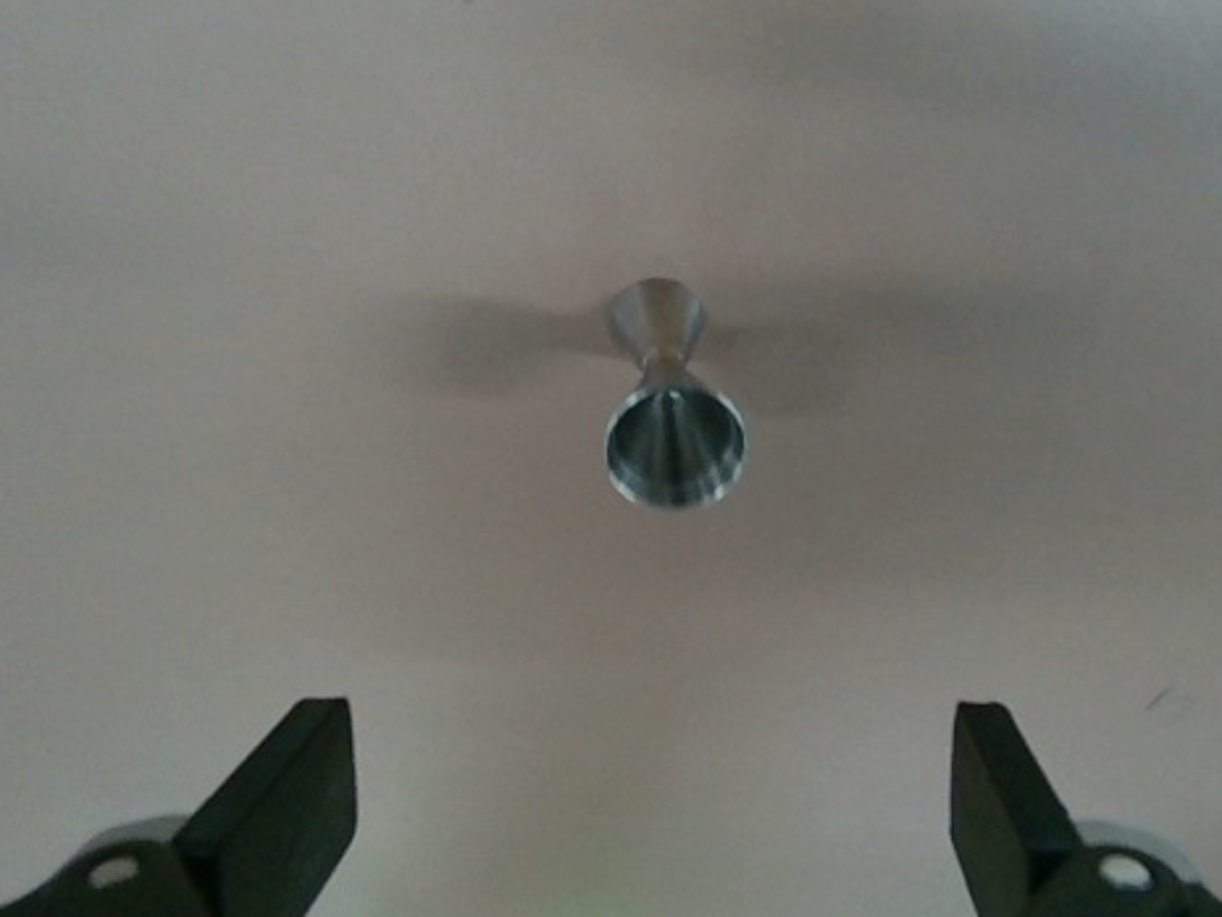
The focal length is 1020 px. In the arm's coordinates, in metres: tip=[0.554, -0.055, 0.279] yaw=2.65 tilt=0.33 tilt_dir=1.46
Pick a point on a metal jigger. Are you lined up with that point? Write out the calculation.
Metal jigger: at (676, 432)
Going straight down, the gripper lands at: (602, 264)
Gap right in the picture ~ 0.020 m
Gap up in the picture ~ -0.028 m
Picture right, in the arm's axes = (cos(yaw), sin(yaw)) = (cos(2.65), sin(2.65)) = (-0.882, 0.472)
Picture up, in the arm's axes = (-sin(yaw), cos(yaw)) = (-0.472, -0.882)
Move = gap right * picture right + gap up * picture up = 0.020 * (-0.882, 0.472) + (-0.028) * (-0.472, -0.882) = (-0.004, 0.034) m
Target = tip + move = (0.554, -0.055) + (-0.004, 0.034) = (0.550, -0.021) m
Length of the move = sqrt((-0.004)**2 + 0.034**2) = 0.034 m
Lined up (within 0.02 m)? 0.034 >= 0.02, so no
